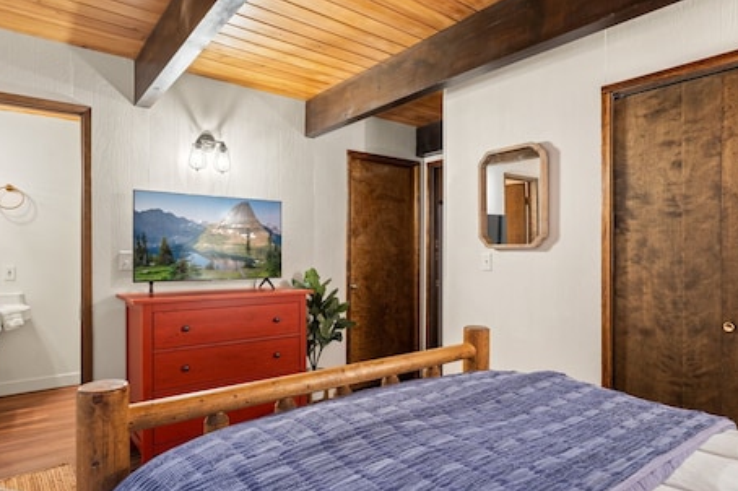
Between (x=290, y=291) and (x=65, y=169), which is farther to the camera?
(x=65, y=169)

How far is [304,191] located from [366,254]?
0.83m

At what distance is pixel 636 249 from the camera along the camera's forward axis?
237 centimetres

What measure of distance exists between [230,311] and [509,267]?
174 cm

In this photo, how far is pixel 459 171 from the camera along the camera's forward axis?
127 inches

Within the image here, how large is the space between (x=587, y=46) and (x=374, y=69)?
1278mm

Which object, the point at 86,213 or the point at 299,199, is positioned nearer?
the point at 86,213

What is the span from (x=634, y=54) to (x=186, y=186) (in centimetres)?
278

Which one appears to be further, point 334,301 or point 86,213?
point 334,301

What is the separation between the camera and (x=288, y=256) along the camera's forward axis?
3749 millimetres

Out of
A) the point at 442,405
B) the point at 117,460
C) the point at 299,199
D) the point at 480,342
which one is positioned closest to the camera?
the point at 117,460

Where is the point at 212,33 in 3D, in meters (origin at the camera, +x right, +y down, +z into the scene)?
(-0.68, -0.92, 2.09)

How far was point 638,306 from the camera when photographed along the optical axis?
2353 millimetres

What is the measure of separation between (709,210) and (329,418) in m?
1.92

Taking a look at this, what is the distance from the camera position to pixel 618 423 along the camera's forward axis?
52.6 inches

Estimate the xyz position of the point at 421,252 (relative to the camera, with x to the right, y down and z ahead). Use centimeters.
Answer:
(51, 8, 465)

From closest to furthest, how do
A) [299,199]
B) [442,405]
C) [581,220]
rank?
[442,405]
[581,220]
[299,199]

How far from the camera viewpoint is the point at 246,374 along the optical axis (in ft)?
9.96

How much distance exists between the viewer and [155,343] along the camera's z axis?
2.73 meters

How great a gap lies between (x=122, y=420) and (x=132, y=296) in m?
1.94

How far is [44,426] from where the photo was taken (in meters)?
3.34

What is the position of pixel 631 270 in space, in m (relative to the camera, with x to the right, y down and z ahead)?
(1.31, 0.13, 2.38)

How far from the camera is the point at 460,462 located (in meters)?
1.08
